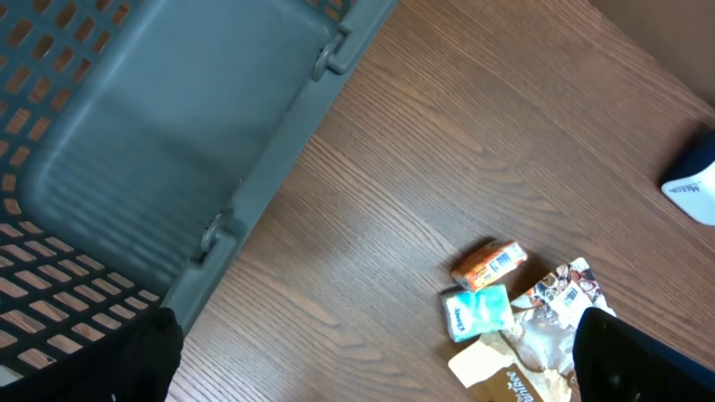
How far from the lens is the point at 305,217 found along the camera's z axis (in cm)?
44.1

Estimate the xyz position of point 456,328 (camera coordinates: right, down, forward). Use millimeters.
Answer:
(113, 148, 424)

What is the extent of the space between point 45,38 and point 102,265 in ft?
0.74

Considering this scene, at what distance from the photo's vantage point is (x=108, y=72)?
398mm

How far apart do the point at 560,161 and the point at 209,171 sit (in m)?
0.44

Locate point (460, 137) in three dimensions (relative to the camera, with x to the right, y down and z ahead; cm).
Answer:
(12.9, -8.2, 46.3)

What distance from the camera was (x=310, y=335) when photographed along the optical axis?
43.6 cm

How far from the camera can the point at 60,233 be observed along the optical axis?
38.2 centimetres

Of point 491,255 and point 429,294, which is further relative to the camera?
point 429,294

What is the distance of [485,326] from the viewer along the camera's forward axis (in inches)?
16.70

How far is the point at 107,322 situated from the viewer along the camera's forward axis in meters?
0.30

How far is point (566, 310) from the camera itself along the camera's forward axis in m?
0.42

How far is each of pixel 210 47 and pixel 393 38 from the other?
0.22 m

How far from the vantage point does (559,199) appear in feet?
1.55

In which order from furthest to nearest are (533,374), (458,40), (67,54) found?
(458,40)
(533,374)
(67,54)

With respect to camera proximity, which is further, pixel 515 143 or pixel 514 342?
pixel 515 143

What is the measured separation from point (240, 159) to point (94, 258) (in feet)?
0.60

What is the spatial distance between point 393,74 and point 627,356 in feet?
1.41

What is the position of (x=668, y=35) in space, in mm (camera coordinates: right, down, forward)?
(403, -218, 468)

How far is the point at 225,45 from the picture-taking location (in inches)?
16.36

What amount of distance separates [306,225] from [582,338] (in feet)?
1.21

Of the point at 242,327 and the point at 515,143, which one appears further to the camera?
the point at 515,143

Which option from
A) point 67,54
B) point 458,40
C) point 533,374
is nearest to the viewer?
point 67,54
